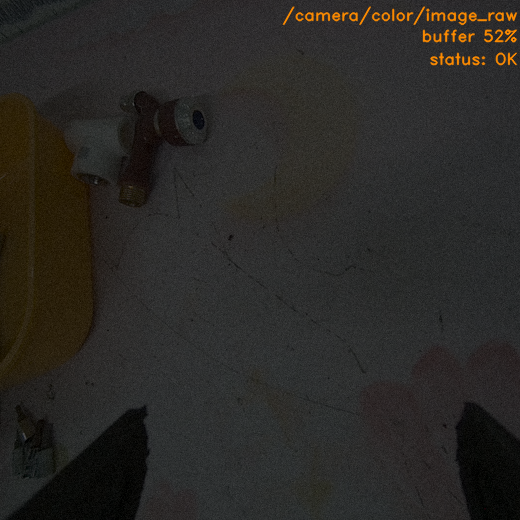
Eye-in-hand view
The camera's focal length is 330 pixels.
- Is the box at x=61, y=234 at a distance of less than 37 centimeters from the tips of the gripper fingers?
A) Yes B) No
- A
